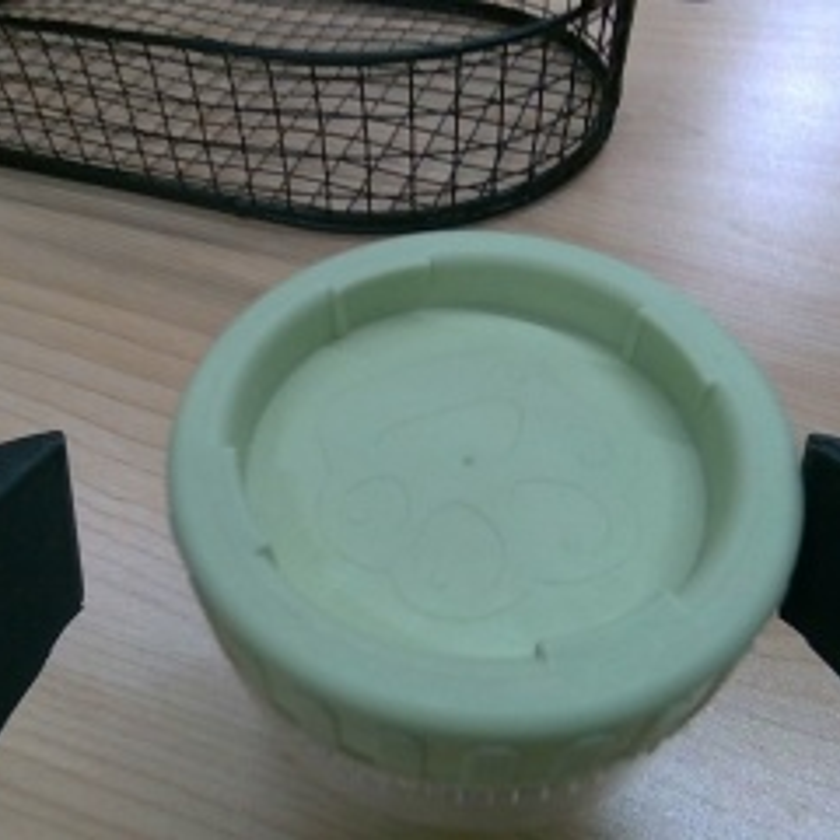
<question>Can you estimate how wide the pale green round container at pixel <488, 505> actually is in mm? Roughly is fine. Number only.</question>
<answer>78</answer>
